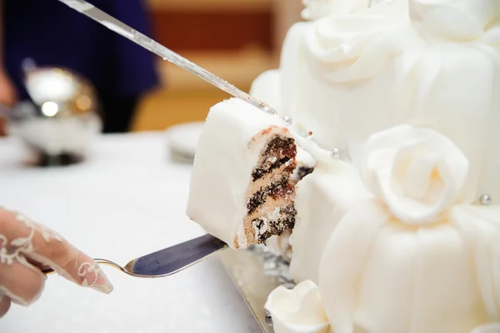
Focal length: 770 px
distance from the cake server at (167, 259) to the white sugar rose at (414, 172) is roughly 19cm
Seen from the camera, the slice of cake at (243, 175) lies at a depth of 52cm.
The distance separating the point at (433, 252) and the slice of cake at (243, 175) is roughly 14cm.
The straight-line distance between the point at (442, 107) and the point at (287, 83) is 18cm.
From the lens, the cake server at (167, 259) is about 56cm away.
